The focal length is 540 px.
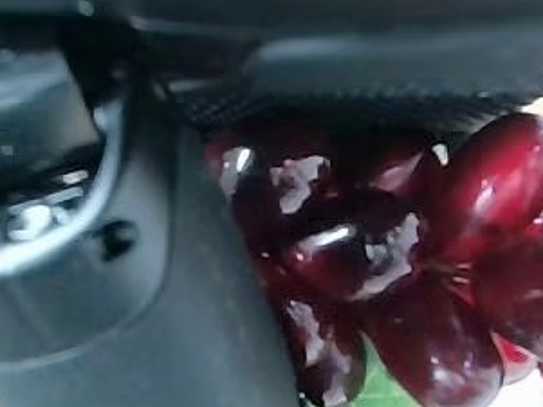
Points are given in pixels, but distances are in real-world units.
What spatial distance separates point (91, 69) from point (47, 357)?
0.03 m

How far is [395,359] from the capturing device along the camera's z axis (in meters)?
0.10

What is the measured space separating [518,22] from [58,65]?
0.04 m

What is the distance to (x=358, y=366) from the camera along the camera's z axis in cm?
9.6

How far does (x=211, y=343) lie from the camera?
0.07 meters

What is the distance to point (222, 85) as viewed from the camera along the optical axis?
0.217ft

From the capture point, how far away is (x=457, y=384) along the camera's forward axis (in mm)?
93

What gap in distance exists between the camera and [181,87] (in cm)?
6.5

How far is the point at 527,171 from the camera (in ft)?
0.31

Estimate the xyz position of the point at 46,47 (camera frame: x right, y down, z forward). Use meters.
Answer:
(-0.021, -0.014, 0.053)

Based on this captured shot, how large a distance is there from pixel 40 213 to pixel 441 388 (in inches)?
2.90

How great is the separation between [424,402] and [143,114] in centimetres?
7.3

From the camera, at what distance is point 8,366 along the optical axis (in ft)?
0.19

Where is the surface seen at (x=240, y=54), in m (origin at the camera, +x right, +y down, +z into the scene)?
(-0.003, -0.015, 0.059)

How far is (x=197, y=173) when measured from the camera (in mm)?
64

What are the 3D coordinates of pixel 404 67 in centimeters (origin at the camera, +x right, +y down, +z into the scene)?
(1.4, -1.4, 6.0)
